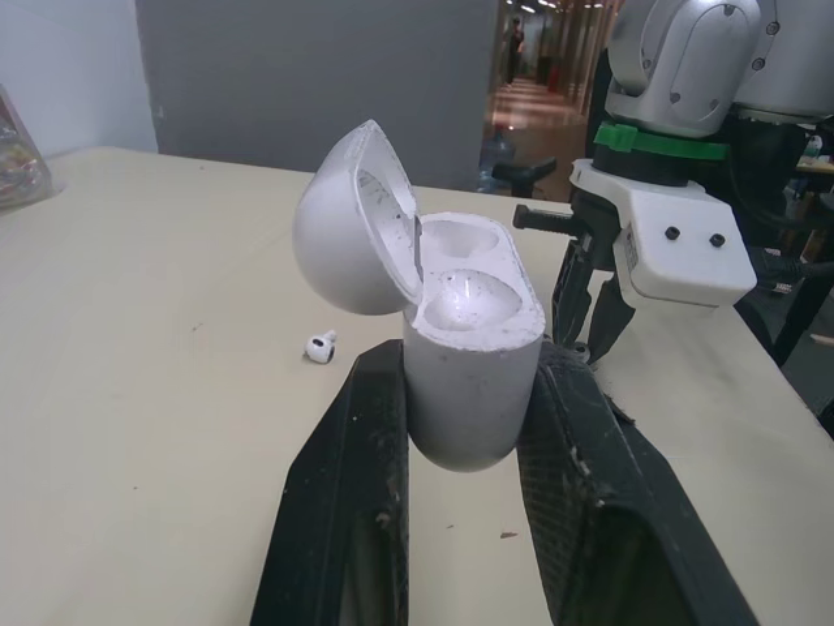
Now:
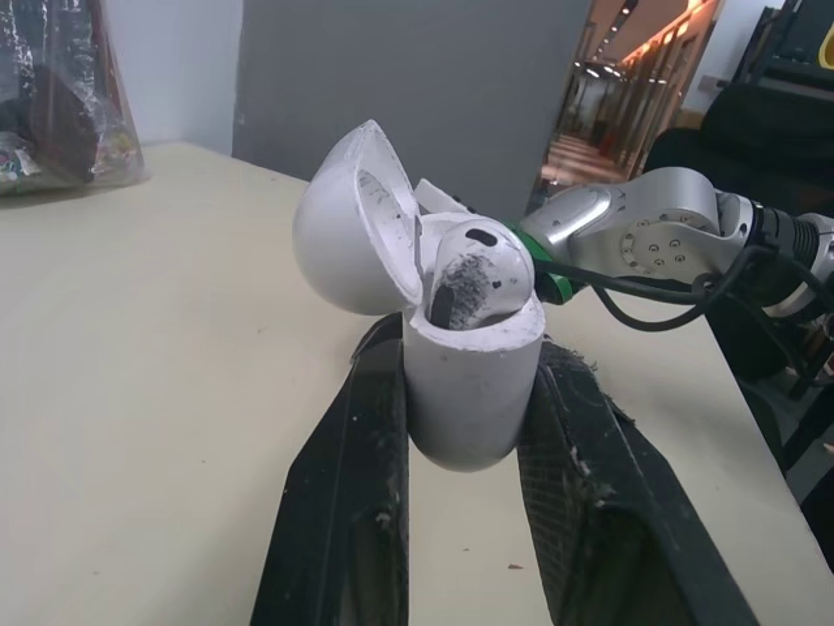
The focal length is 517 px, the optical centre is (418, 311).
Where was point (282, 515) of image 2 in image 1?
on the gripper
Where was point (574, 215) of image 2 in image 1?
moved
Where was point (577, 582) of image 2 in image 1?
on the gripper
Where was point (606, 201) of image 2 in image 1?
moved
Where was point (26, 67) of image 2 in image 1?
out of view
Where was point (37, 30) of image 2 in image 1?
out of view
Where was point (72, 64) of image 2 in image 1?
out of view
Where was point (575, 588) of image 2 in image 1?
on the gripper
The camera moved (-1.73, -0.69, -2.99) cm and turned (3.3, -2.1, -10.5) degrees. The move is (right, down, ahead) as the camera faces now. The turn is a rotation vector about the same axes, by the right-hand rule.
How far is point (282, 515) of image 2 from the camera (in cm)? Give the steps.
Same point in image 1: it moves with the camera, so can't triangulate
Depth by eye ≈ 6.0 cm
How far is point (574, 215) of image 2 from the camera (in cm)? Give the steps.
Same point in image 1: it moved, so can't triangulate
Depth by eye ≈ 32.0 cm
